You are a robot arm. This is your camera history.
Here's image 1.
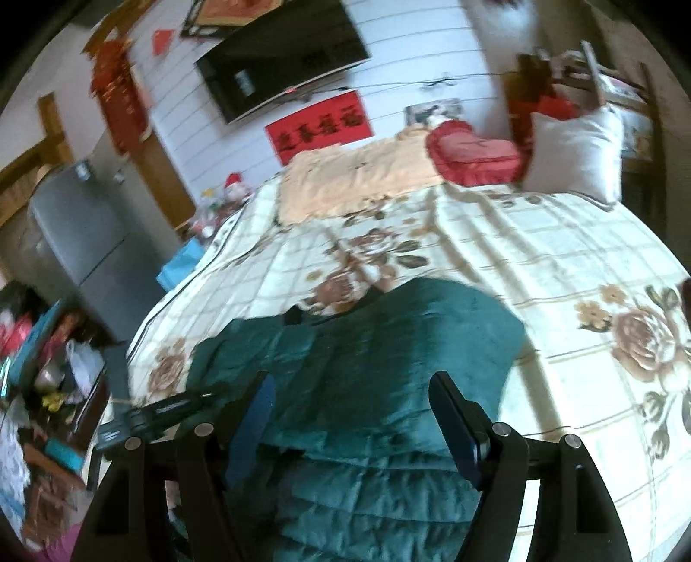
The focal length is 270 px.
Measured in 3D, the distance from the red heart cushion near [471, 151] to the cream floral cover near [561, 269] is 628 millimetres.
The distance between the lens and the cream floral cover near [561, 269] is 325 millimetres.
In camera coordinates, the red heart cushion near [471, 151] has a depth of 733 millimetres.
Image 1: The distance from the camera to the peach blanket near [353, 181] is 902 millimetres.
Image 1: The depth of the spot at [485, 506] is 43 millimetres.
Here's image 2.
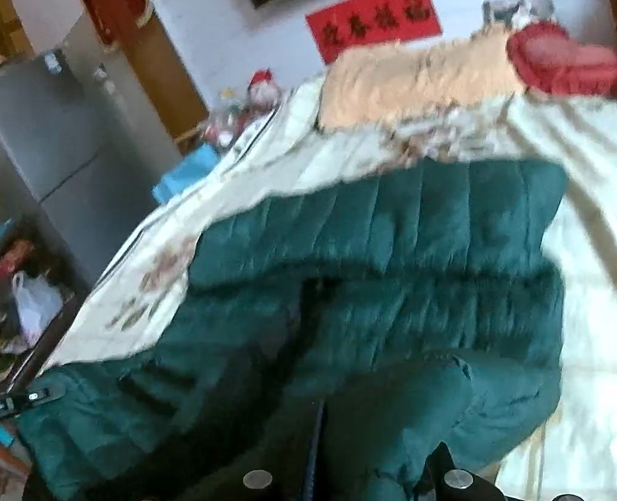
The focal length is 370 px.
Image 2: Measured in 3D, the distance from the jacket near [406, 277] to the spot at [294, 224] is 140 millimetres.
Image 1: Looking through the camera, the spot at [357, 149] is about 1009 millimetres away.
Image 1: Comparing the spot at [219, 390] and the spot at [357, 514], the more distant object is the spot at [219, 390].
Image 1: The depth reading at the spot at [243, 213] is 1071 millimetres.
